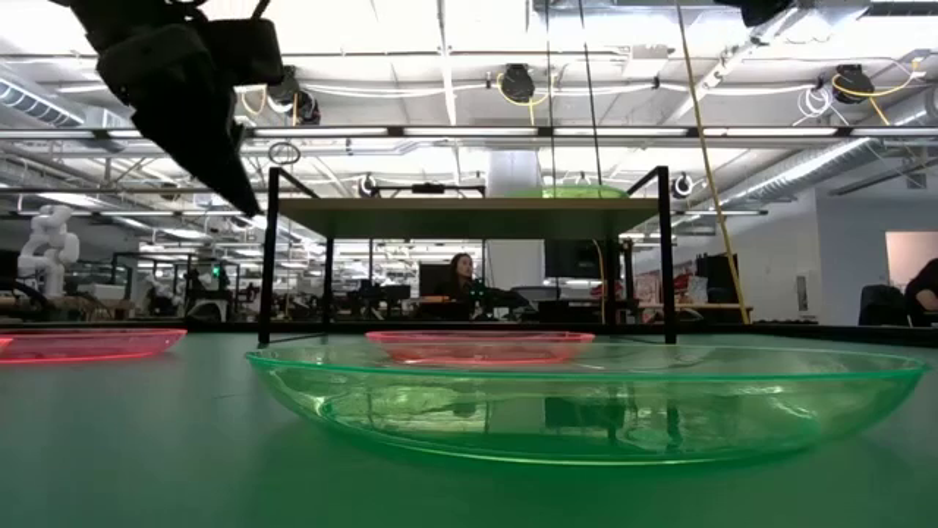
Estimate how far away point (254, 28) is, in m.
0.34
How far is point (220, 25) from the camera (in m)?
0.34
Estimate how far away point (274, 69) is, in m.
0.37
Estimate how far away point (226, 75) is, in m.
0.36
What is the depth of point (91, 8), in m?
0.31
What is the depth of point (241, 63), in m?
0.35
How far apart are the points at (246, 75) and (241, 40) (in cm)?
3.5
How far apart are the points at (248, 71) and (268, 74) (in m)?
0.02
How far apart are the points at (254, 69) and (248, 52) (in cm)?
2.4
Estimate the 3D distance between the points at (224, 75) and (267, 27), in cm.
5.1
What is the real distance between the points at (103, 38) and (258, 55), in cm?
10.4
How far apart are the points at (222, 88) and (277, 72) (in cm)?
7.7
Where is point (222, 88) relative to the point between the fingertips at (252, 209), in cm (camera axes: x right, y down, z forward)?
0.2, -7.2, -4.8
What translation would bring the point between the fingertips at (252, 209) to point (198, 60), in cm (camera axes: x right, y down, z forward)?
-2.3, -9.7, -3.1
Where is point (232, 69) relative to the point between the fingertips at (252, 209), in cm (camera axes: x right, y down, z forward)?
-1.5, -10.4, 0.0
